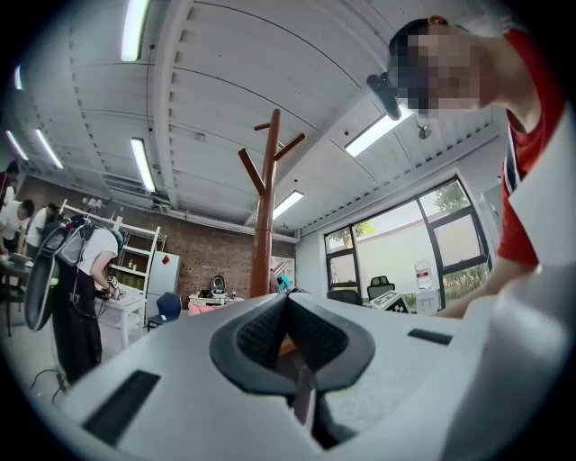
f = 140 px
### How do the spot at pixel column 227, row 146 and the rack at column 263, row 226 compare, which is closer to the camera?
The rack at column 263, row 226

### camera to the spot at pixel column 219, row 112 distance pls
1.20 metres

### what depth is the spot at pixel column 355, row 256 at
3.08 metres

### depth of the spot at pixel column 365, row 292
2.71 metres

